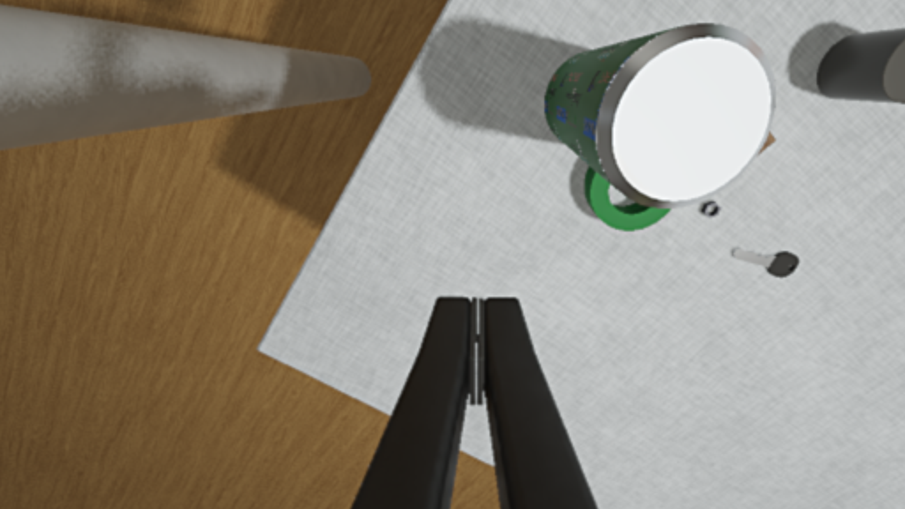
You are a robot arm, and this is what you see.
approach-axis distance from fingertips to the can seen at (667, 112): 35mm
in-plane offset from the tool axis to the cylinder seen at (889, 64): Right 195mm / up 56mm
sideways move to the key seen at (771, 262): Right 206mm
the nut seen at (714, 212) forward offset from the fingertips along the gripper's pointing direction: 158mm
